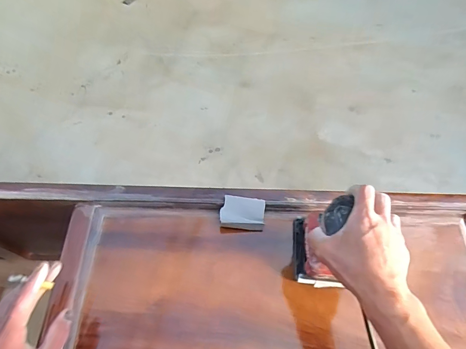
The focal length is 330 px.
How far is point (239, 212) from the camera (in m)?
0.51
